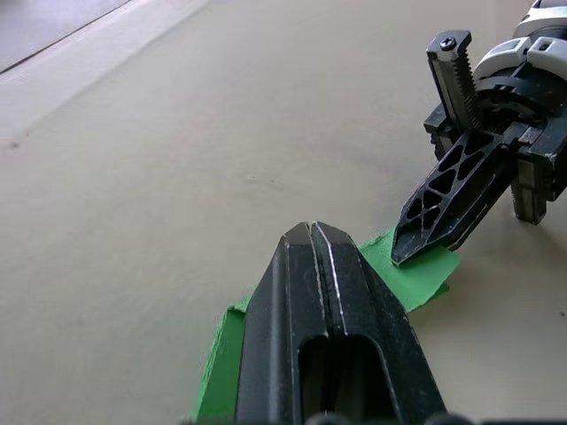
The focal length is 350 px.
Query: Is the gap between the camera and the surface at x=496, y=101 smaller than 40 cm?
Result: yep
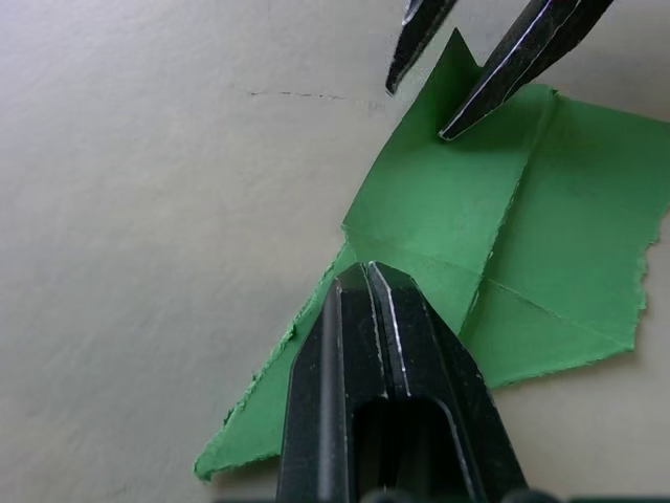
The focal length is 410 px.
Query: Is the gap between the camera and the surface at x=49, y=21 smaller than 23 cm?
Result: yep
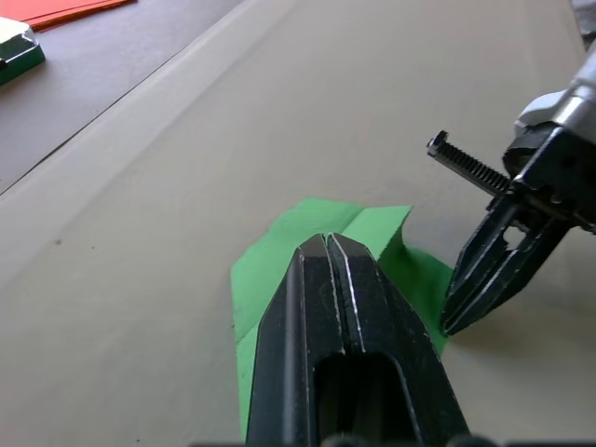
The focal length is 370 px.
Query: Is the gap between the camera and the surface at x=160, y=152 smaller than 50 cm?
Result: yep
